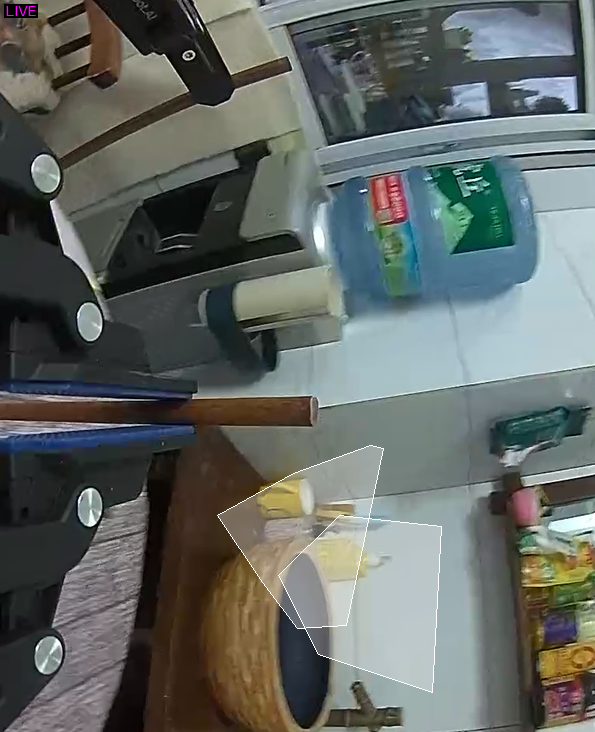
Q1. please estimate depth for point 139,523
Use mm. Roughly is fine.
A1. ~607 millimetres

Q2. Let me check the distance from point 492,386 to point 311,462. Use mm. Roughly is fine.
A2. ~420 millimetres

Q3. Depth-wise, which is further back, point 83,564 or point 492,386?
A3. point 492,386

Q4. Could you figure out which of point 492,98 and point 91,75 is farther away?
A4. point 492,98

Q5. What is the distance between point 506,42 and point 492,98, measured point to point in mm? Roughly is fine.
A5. ~151 millimetres

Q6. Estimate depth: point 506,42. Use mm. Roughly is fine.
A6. ~817 millimetres

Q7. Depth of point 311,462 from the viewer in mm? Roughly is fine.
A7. ~1023 millimetres

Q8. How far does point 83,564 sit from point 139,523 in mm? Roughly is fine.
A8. ~130 millimetres

